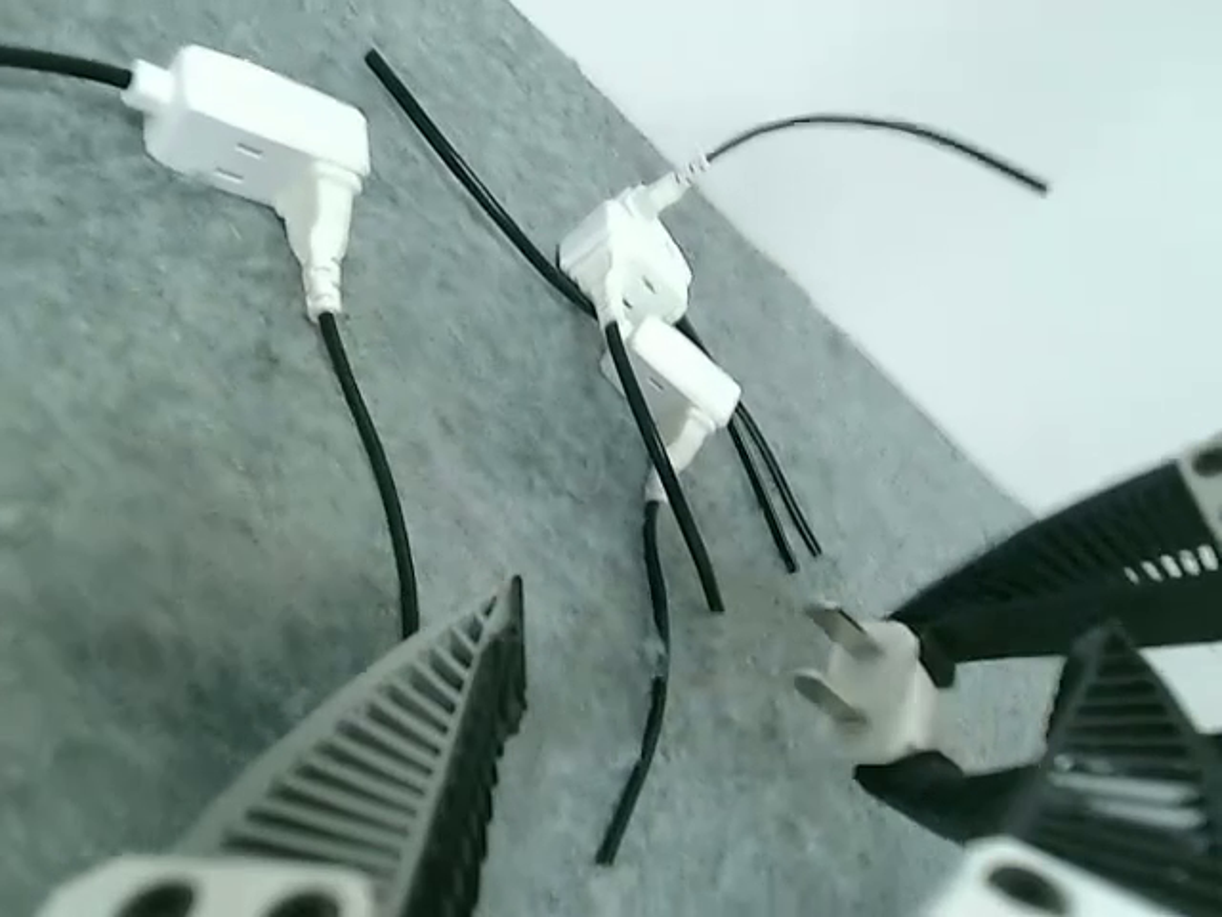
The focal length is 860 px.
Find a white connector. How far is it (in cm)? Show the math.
Location: (875, 692)
Edge pixels: (863, 763), (869, 622)
Span in the image = sqrt((869 - 863)**2 + (763 - 622)**2) = 141 px
Actual span ~ 2.4 cm
Distance = focal length * actual span / span in the image = 860 * 2.4 / 141 = 14.6 cm
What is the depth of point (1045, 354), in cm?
57.3
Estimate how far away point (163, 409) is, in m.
0.188
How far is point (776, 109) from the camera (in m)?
0.436
